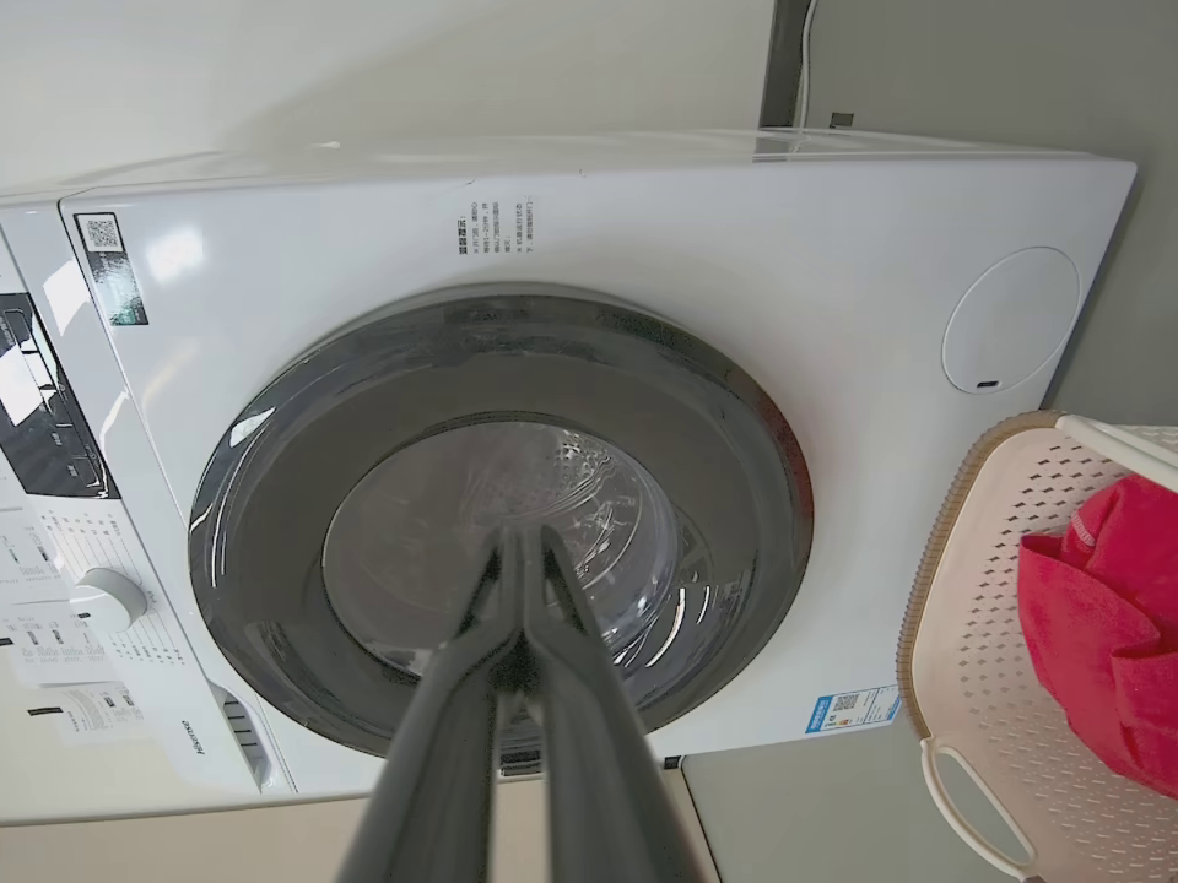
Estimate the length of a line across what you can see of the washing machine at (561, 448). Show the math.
Physical span ≈ 77.6 cm
Endpoints: (26, 493), (1024, 410)
Span in the image = √((1024 - 26)² + (493 - 410)²) = 1001 px
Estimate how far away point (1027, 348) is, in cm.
43.3
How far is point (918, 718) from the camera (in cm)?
47.3
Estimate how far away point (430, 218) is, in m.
0.361
